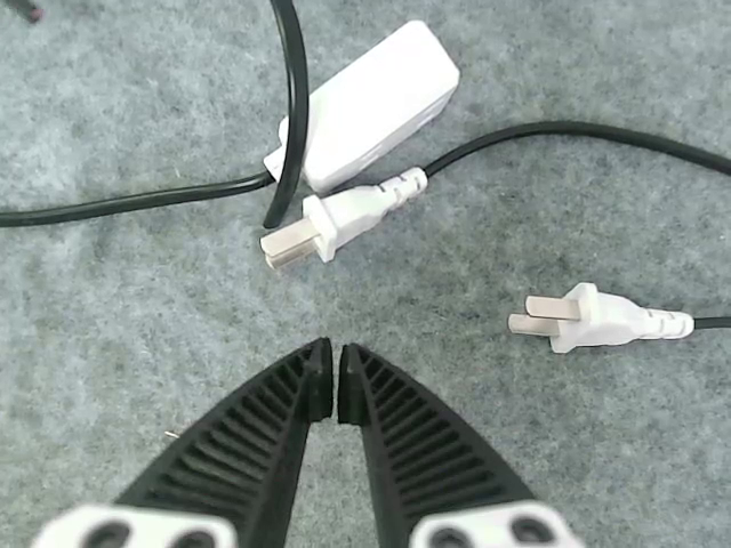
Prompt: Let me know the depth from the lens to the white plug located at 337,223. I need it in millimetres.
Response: 143 mm

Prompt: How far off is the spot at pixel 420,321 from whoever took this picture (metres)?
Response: 0.163 m

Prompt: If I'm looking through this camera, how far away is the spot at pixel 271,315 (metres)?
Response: 0.162 m

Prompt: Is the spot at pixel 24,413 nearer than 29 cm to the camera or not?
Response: yes

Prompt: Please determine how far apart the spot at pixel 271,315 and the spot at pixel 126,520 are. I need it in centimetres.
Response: 9.2 cm

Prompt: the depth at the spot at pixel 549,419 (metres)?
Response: 0.163 m

